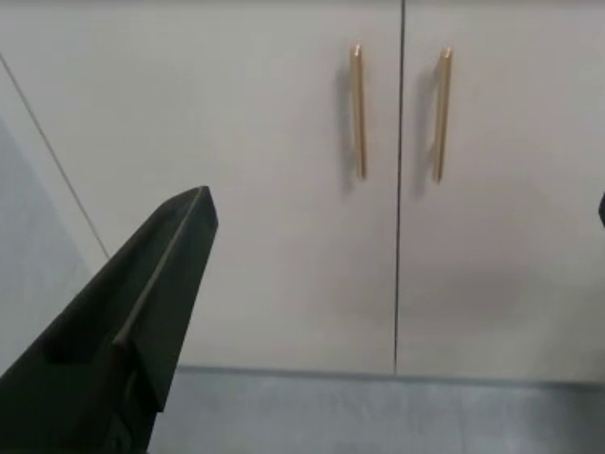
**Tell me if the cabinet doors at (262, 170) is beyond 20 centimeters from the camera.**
yes

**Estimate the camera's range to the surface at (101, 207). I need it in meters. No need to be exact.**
0.64 meters

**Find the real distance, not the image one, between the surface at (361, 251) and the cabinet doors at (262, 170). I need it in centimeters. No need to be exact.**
16 centimeters

